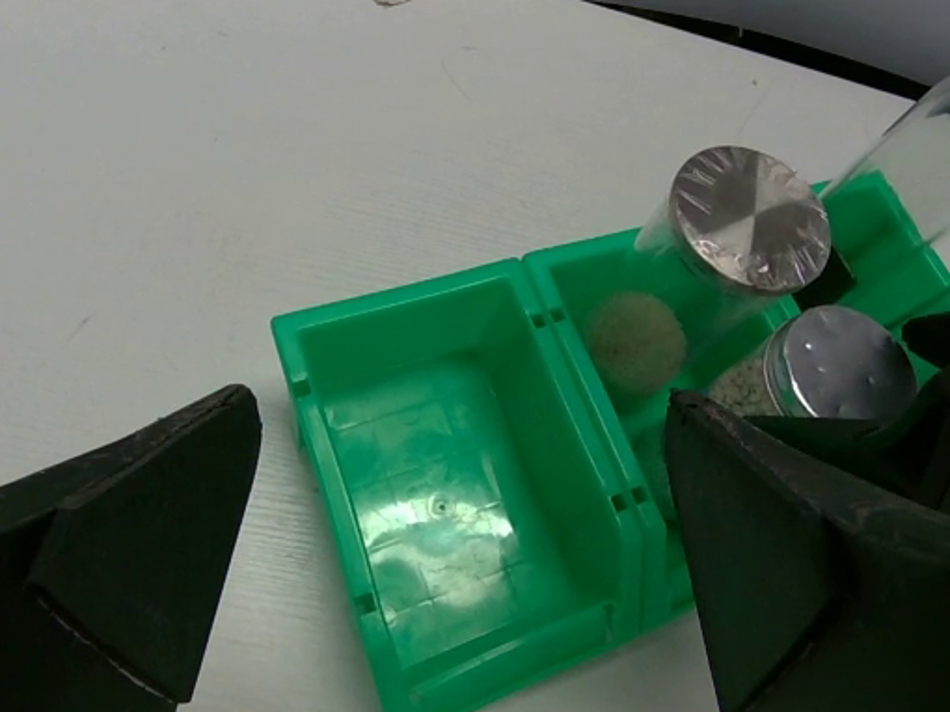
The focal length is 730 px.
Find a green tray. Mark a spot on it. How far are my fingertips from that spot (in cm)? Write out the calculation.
Where the fingertips would meet: at (458, 404), depth ≈ 14.9 cm
Green tray: at (509, 548), depth ≈ 36.7 cm
Ahead = object depth − fingertip depth = 36.7 − 14.9 = 21.8 cm
Right of the fingertips ≈ 1.8 cm
Down from the fingertips ≈ 9.7 cm
Distance = √(ahead² + right² + down²) = √(21.8² + 1.8² + 9.7²) = 23.9 cm
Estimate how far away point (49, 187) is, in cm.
40.2
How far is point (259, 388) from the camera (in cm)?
37.8
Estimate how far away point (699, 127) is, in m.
0.53
